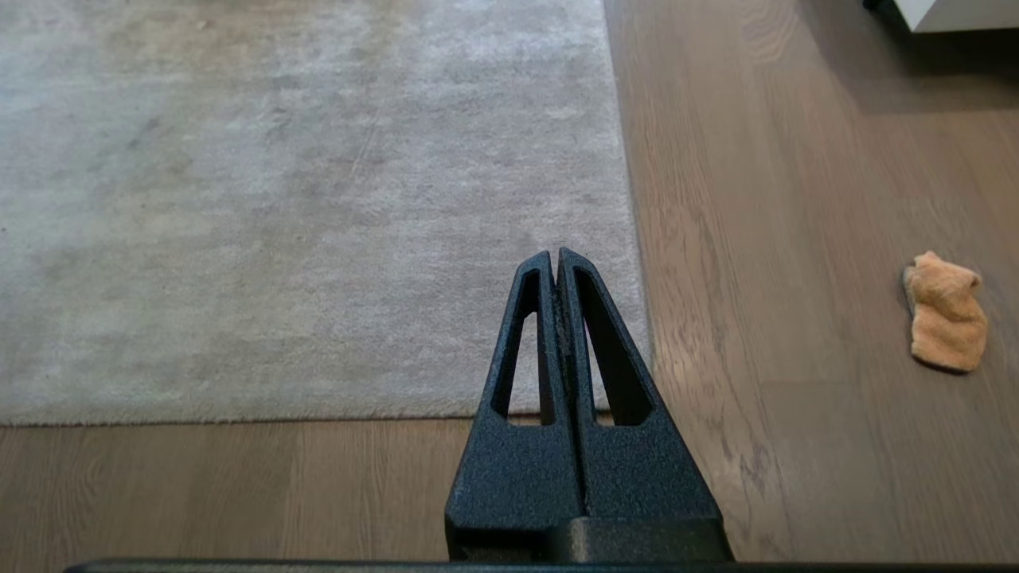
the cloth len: 15.6 cm.
